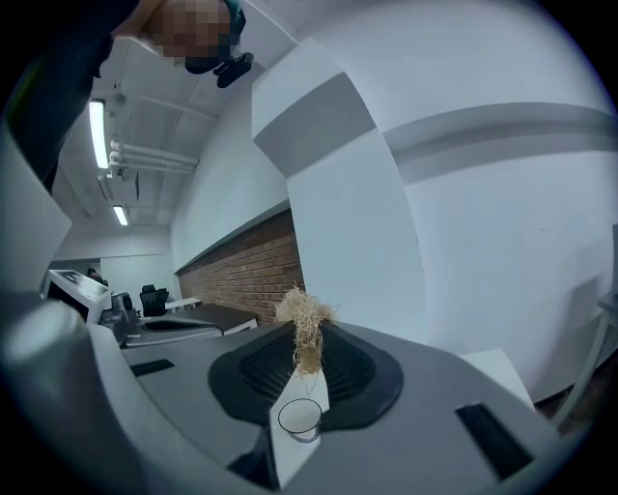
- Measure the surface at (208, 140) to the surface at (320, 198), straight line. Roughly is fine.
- 80 inches
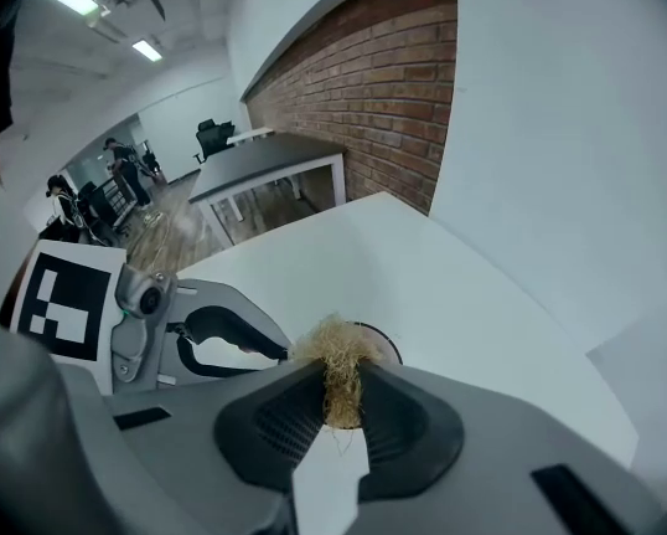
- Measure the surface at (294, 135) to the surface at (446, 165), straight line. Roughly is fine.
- 56 inches
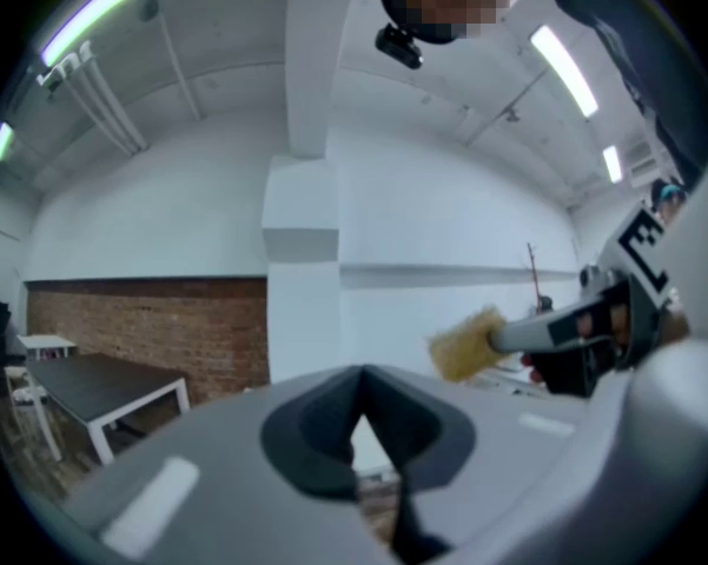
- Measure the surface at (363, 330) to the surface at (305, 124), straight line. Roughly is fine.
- 50 inches
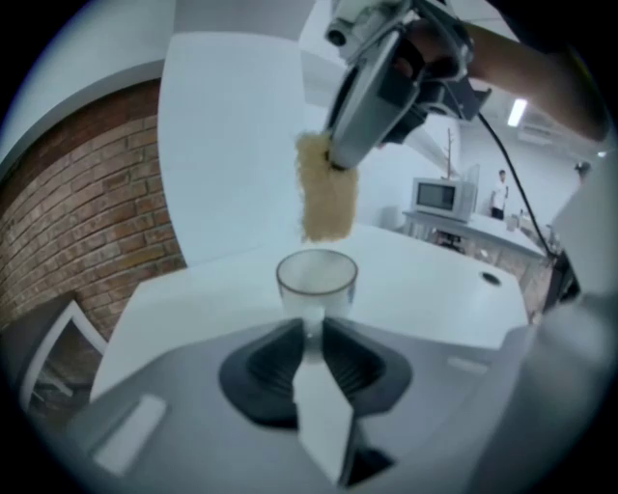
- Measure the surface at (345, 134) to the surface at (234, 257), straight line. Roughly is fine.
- 15 inches
